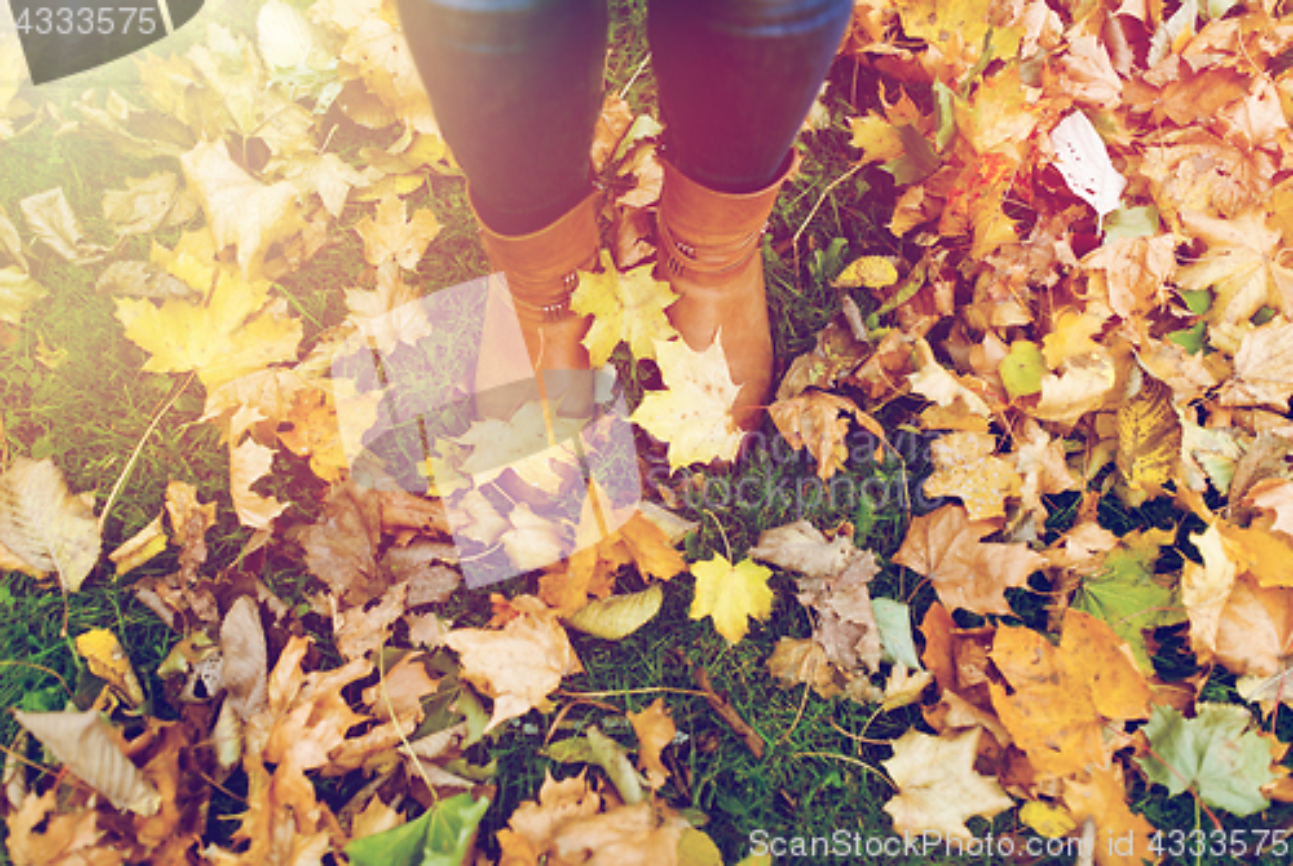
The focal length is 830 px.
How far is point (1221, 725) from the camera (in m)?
0.634
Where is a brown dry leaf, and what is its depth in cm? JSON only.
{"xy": [831, 590], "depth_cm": 68.0}
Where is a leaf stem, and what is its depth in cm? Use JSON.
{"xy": [140, 448], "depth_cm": 71.1}
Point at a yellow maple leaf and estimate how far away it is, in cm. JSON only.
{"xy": [213, 332], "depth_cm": 69.7}
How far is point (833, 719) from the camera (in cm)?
66.9
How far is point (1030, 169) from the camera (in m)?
0.749
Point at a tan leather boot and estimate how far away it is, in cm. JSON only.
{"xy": [722, 277], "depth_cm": 67.3}
